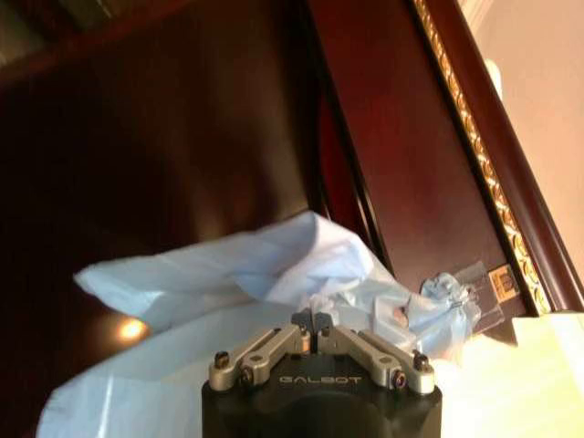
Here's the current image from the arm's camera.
Is it the spot at (274, 85) or the spot at (460, 23) that's closer to the camera? Answer: spot at (460, 23)
What's the z-distance of the spot at (427, 65) from the camera? (in inches) Answer: 14.8
If I'm looking through this camera, how far away is the spot at (313, 33)? (in inches) Answer: 15.7
What is the Euclidean distance between the spot at (475, 56) and the spot at (274, 85)? (in inches) Answer: 12.1
Estimate the real-world distance between the spot at (427, 65) and the spot at (238, 27). (in inches) Answer: 10.9
Give me the range from the camera to the spot at (182, 98). (in inches) Answer: 20.1
